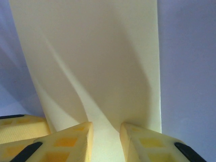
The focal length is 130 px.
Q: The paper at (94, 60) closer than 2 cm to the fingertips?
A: no
